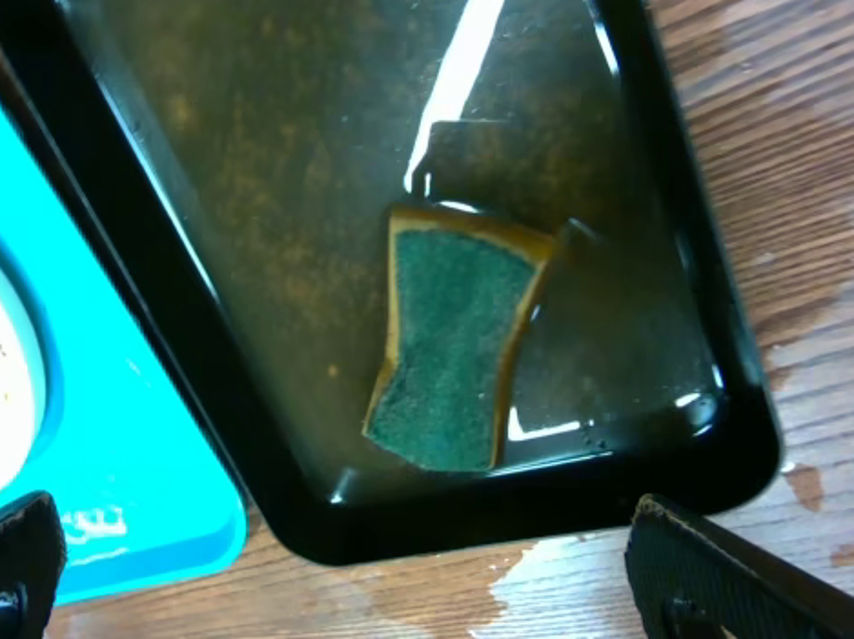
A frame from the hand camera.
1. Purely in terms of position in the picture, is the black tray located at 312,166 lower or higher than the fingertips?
higher
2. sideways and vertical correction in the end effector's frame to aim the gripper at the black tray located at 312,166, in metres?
0.012 to the left, 0.027 up
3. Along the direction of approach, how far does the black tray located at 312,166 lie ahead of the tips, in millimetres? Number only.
154
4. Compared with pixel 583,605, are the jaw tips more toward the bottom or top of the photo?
top
